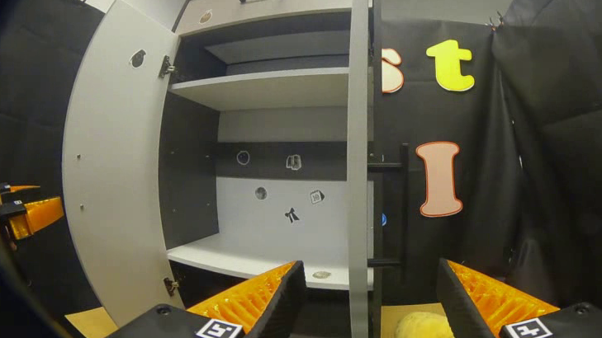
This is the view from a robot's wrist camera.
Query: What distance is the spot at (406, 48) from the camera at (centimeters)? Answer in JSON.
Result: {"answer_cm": 96.5}
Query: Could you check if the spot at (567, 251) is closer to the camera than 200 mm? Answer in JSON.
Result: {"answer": false}
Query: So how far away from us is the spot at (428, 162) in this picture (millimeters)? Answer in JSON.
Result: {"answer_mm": 913}
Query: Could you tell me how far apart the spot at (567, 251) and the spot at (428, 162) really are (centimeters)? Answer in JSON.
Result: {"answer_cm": 63.4}
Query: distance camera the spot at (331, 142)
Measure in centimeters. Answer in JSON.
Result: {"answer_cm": 70.9}
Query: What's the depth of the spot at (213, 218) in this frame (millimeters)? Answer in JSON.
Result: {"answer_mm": 771}
